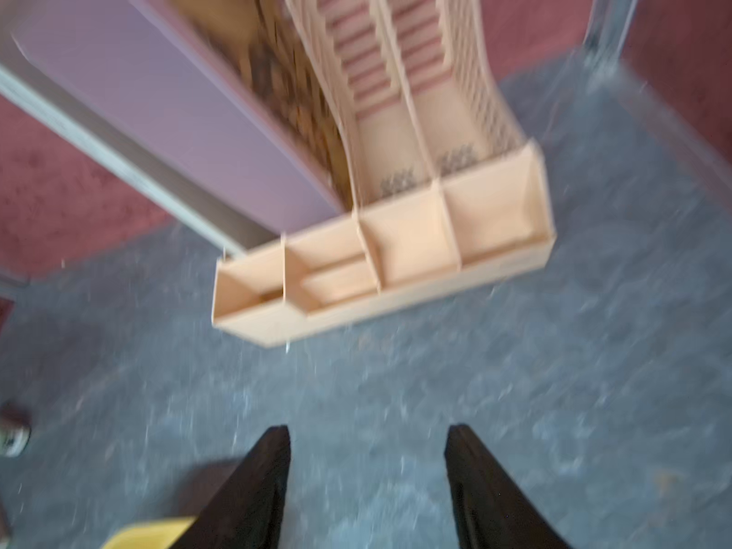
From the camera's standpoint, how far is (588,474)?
0.238 metres

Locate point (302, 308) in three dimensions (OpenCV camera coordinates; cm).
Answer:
(-6.5, 3.2, 31.4)

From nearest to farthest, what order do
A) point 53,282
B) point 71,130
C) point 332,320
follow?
point 71,130
point 332,320
point 53,282

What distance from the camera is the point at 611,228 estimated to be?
307mm

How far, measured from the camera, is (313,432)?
32.1cm

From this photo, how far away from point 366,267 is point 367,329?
71mm

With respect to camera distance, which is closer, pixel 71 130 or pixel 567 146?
pixel 71 130

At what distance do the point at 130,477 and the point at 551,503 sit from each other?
0.450 metres

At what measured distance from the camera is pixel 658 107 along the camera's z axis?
0.365 meters

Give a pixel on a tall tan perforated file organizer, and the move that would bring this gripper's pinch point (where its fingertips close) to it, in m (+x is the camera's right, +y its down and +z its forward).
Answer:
(405, 248), offset (0.042, -0.076, 0.236)

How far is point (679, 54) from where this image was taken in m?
0.344

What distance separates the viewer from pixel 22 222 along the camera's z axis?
55.9cm

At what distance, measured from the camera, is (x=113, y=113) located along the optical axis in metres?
0.198

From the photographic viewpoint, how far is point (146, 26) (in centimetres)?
17.1

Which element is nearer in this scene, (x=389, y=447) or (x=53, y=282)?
(x=389, y=447)

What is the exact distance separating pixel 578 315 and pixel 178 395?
18.32 inches

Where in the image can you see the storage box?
[149,535]

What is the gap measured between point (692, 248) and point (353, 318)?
32.1 centimetres

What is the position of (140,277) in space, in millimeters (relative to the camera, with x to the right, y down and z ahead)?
(-392, 5, 531)
